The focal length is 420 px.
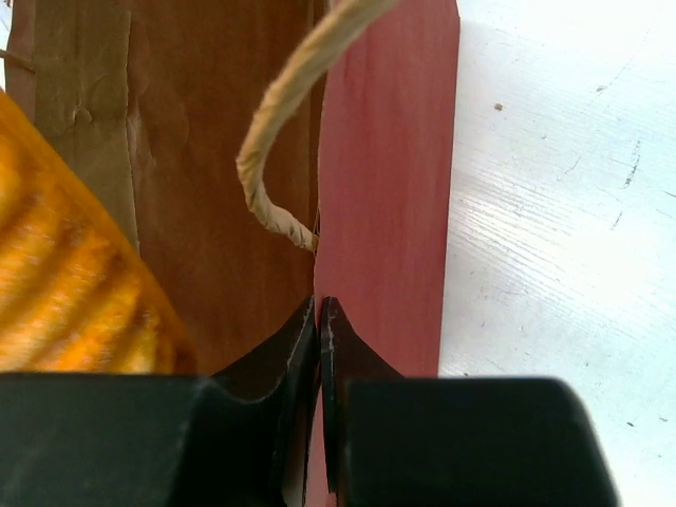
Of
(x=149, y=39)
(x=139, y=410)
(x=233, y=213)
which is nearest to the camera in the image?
(x=139, y=410)

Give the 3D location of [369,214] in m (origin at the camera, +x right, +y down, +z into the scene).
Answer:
(0.012, -0.018, 0.167)

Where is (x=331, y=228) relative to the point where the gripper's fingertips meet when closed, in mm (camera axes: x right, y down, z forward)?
(4, -27, -16)

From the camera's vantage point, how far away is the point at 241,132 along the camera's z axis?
0.833 ft

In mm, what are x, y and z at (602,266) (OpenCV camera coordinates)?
(205, 5, 317)

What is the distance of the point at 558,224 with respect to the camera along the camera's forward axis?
12.89 inches

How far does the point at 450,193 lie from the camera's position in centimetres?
35.7

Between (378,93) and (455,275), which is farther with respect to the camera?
(455,275)

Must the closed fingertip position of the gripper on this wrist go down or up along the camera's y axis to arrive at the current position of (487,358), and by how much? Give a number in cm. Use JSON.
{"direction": "down", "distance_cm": 6.7}

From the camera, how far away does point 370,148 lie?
16.2 centimetres

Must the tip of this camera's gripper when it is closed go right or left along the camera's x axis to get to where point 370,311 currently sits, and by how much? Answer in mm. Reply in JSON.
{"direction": "right", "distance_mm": 20}

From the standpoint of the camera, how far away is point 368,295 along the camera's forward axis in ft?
0.574

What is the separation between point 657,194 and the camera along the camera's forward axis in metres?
0.304

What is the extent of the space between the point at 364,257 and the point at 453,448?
0.137 meters

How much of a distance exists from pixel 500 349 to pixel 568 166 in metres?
0.157

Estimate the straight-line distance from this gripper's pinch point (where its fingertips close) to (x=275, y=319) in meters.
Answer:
0.127

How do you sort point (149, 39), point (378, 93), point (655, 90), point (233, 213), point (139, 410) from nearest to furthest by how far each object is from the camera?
point (139, 410) → point (378, 93) → point (149, 39) → point (233, 213) → point (655, 90)

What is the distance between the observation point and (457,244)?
13.99 inches

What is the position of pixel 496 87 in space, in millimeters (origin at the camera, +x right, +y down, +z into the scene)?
(132, -144, 341)

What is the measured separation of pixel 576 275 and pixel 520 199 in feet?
0.243

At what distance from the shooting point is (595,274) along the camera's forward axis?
1.046 feet

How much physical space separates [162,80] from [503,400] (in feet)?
0.753

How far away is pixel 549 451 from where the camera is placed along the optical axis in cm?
3.0

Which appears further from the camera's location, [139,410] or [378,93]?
[378,93]

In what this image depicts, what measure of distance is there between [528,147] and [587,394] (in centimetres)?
20.2

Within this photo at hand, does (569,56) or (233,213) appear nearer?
(233,213)

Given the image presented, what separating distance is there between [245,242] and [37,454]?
228 millimetres
